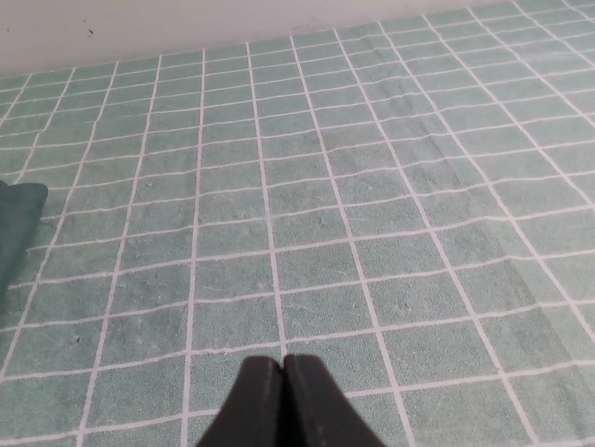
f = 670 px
[request] what is distance of point (420, 317) to the camera
Answer in inches.
[reply] 13.7
[request] Between point (110, 183) and point (278, 425), how far is it? Answer in inches.
[reply] 17.1
[request] Which one is closer up, point (122, 135) or point (238, 407)?
[reply] point (238, 407)
[request] I'd like the distance from the camera to point (20, 245). Answer in inches.
[reply] 15.7
[request] Range to point (110, 183)? Answer in inches.
[reply] 19.7
[request] Distance, point (420, 317) to point (20, 245)? Answer in inches.
[reply] 9.4
[request] Tell me the distance from the camera to point (278, 425). Answer in inches.
[reply] 3.6
[request] In this picture, how far from the camera is point (554, 61)? Answer in inches.
[reply] 23.8
